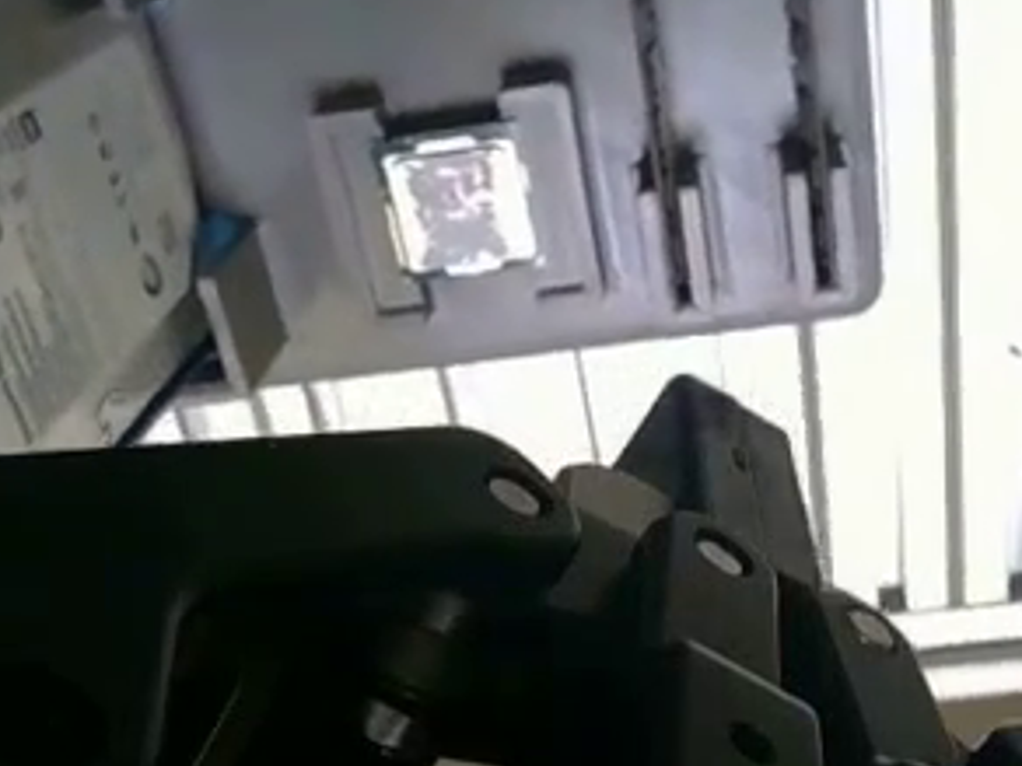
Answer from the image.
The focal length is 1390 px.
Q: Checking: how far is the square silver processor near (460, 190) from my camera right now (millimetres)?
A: The depth is 341 millimeters.
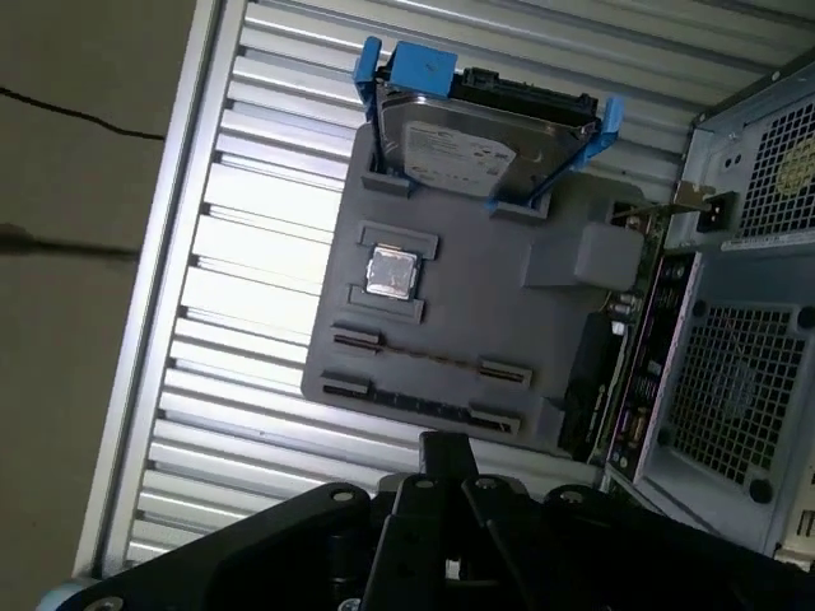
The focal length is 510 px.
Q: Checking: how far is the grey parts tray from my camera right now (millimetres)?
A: The depth is 367 millimeters.
